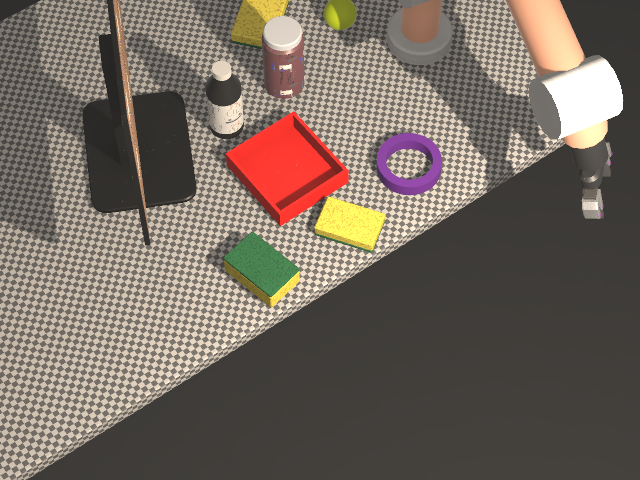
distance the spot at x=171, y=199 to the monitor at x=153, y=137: 0.4 feet
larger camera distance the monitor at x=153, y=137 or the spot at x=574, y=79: the monitor at x=153, y=137
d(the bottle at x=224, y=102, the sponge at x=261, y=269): 0.9 feet
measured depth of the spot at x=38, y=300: 8.2 feet
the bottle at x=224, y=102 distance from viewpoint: 8.4 feet
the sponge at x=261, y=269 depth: 8.1 feet
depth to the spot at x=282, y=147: 8.6 feet
